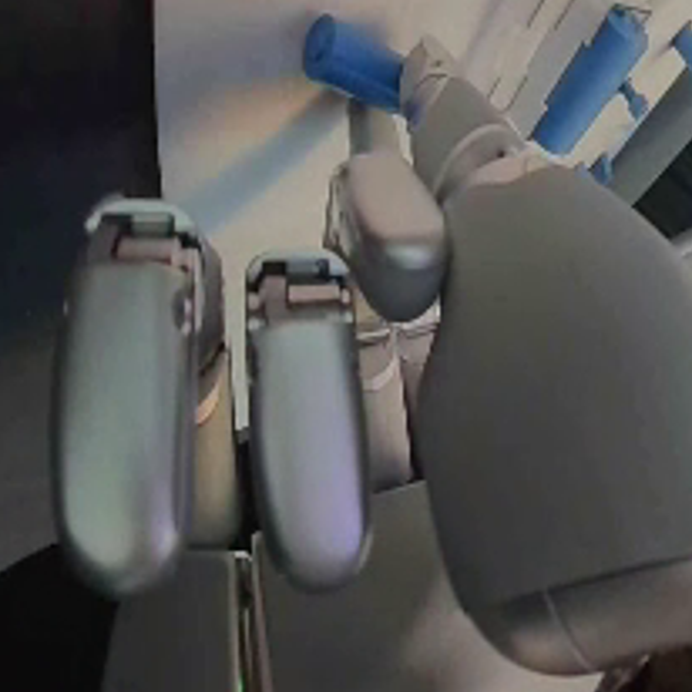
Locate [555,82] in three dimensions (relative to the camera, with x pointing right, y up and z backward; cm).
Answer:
(8.3, 8.5, -15.5)

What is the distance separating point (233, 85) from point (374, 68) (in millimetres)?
38

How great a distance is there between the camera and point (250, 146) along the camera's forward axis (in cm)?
13.3

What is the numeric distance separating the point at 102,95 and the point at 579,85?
0.166 m

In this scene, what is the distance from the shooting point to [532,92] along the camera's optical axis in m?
0.158

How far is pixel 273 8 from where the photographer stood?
0.318 ft

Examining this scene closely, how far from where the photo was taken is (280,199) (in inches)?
6.41

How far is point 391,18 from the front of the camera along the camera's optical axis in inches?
4.55

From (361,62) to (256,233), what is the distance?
7.6cm

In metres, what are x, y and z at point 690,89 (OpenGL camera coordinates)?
(0.358, 0.208, -0.343)

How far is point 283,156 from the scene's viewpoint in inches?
5.70

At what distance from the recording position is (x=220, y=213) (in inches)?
5.95

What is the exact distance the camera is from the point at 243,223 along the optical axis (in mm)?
163

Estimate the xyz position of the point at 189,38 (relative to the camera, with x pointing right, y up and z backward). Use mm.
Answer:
(-39, 54, -94)

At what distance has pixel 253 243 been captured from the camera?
6.95 inches
